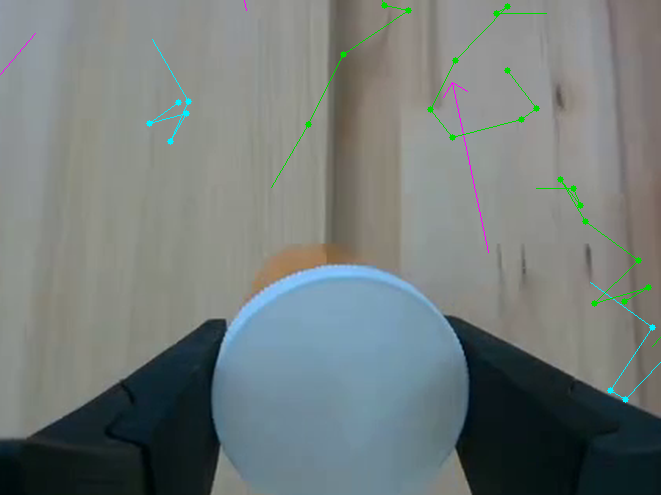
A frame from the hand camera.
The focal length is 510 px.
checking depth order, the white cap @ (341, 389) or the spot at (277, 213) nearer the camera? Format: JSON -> {"value": "white cap @ (341, 389)"}
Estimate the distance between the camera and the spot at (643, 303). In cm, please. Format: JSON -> {"value_cm": 22.8}
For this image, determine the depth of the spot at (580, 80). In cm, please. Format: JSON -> {"value_cm": 24.9}
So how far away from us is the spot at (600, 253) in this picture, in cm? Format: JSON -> {"value_cm": 23.4}
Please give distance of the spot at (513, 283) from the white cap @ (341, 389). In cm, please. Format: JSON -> {"value_cm": 17.3}
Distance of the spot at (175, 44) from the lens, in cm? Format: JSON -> {"value_cm": 24.0}
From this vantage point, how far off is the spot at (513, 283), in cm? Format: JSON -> {"value_cm": 23.8}
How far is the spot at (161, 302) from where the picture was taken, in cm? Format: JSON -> {"value_cm": 22.0}
